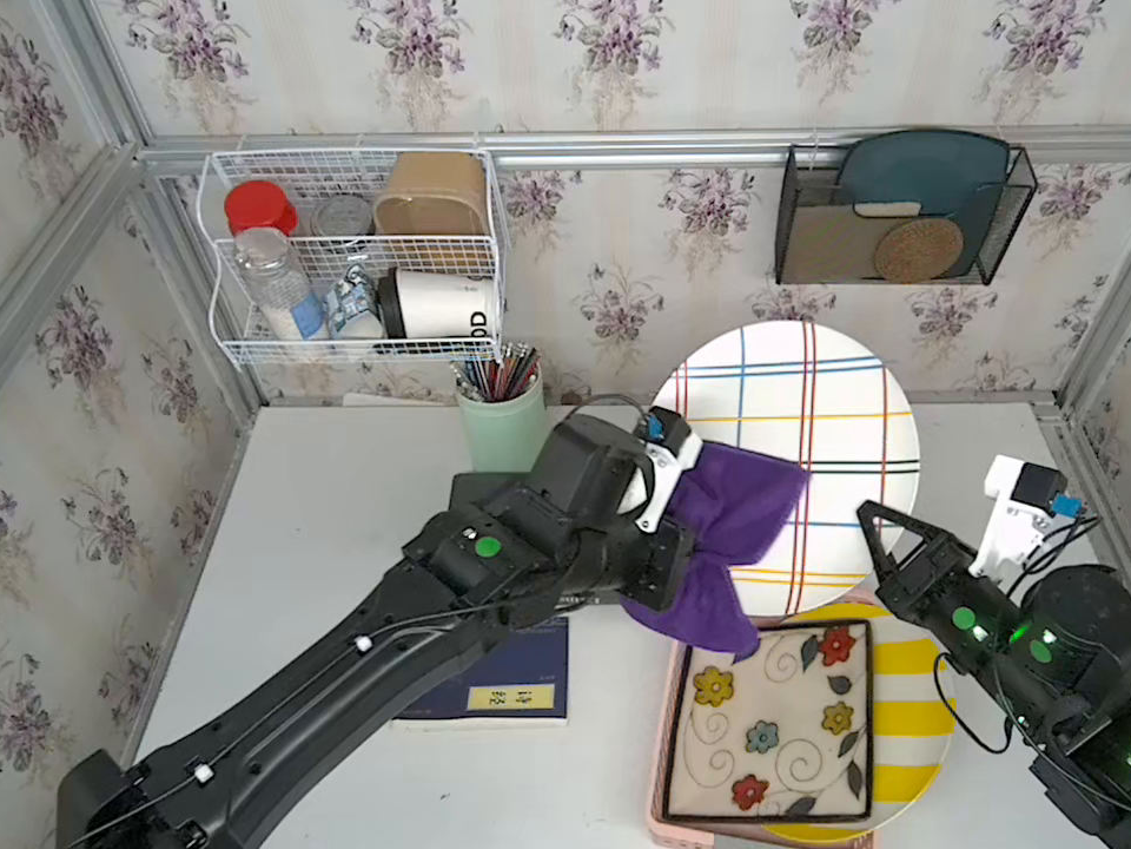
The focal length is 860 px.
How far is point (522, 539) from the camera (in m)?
0.553
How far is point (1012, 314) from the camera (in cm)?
117.4
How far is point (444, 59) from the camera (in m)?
0.922
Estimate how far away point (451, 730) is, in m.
0.908
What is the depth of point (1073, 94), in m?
0.945
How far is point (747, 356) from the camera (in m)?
0.758
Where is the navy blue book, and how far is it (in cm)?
(520, 677), 95.2 cm
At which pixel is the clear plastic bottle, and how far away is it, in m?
(271, 289), 0.935 m
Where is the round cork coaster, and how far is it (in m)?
(913, 249), 0.988 m
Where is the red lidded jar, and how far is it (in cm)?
(250, 205), 93.7 cm
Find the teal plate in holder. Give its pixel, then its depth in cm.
(946, 173), 93.9 cm
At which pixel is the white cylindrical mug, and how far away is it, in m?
(414, 304), 0.960 m
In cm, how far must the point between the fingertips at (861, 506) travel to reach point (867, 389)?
9.6
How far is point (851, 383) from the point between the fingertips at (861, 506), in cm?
10.1
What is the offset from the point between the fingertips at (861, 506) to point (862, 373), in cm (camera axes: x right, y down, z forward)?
0.4, -10.8, 1.3
